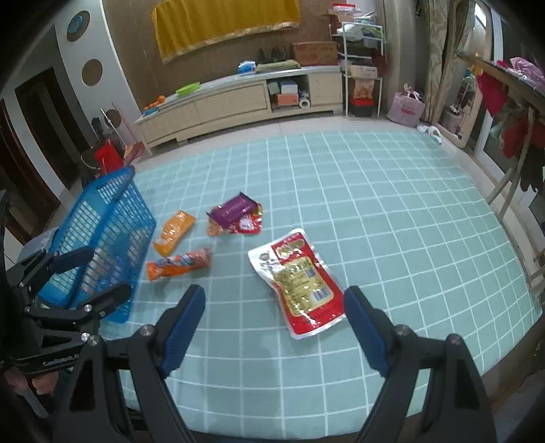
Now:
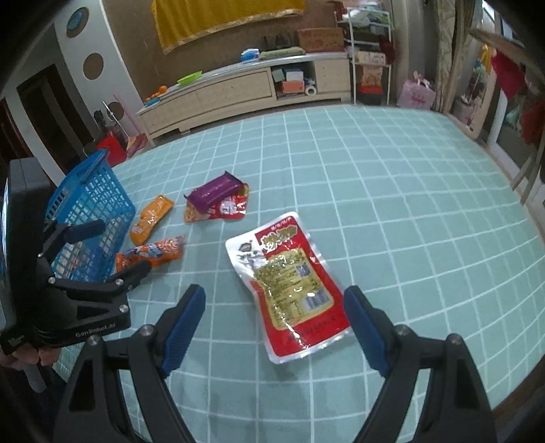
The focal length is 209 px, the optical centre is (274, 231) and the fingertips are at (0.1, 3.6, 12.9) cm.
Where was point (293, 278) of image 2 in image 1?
[303, 279]
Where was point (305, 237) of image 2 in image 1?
[310, 248]
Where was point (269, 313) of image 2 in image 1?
[287, 305]
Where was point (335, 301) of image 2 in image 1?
[335, 295]
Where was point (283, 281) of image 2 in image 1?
[295, 281]
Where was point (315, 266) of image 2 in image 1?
[319, 270]
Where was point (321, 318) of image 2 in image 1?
[325, 306]
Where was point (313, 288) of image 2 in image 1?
[318, 286]
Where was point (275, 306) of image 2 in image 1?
[291, 299]
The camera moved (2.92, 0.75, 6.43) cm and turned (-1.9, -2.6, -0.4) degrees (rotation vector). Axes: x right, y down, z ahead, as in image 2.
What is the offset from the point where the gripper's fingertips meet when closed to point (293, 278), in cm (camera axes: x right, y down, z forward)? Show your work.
Match in image 1: (303, 279)
Lens distortion: small
Corrected for the turn = (303, 279) rotated by (1.9, 2.6, 0.4) degrees = (312, 272)
Disparity in x = 312 - 293 = 19 px
Pixels from centre = 312 - 274 = 38 px
Depth = (focal length * move right - pixels from centre * move ahead) / disparity = (209 * 2.92 - 38 * 6.43) / 19 = (610.28 - 244.34) / 19 = 365.94 / 19 = 19.3 cm
Right of the camera = (x - centre x) * depth / focal length = (293 - 274) * 19.3 / 209 = 1.8 cm
Down from the camera = (y - centre y) * depth / focal length = (278 - 231) * 19.3 / 209 = 4.3 cm
Offset = (right, down, depth) - fingertips = (1.8, 4.3, 19.3) - (0.1, 3.6, 12.9) = (1.7, 0.7, 6.4) cm
Between the fingers? no
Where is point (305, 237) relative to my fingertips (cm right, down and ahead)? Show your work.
Match in image 1: (310, 248)
Lens distortion: small
Corrected for the turn = (310, 248) rotated by (1.9, 2.6, 0.4) degrees = (320, 241)
Disparity in x = 320 - 305 = 15 px
Pixels from centre = 320 - 274 = 46 px
Depth = (focal length * move right - pixels from centre * move ahead) / disparity = (209 * 2.92 - 46 * 6.43) / 15 = (610.28 - 295.78) / 15 = 314.5 / 15 = 21.0 cm
Right of the camera = (x - centre x) * depth / focal length = (305 - 274) * 21.0 / 209 = 3.1 cm
Down from the camera = (y - centre y) * depth / focal length = (237 - 231) * 21.0 / 209 = 0.6 cm
Offset = (right, down, depth) - fingertips = (3.1, 0.6, 21.0) - (0.1, 3.6, 12.9) = (3.0, -3.0, 8.1) cm
Between the fingers? no
